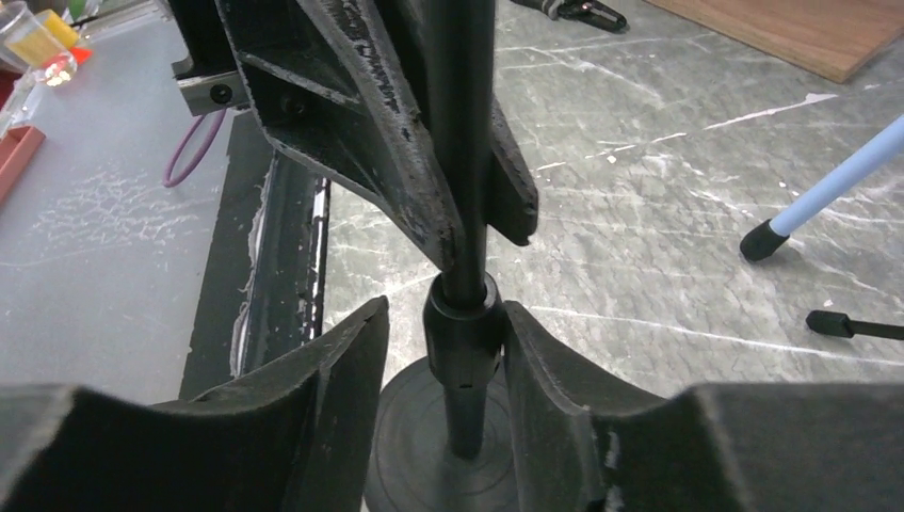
How far past the fingertips, in the pointing direction, is the board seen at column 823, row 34? Reply in plain English. -> The approach depth from the fingertips to the board is about 29.9 centimetres.
Check whether the board lies right of the TCP. Return a boolean. -> True
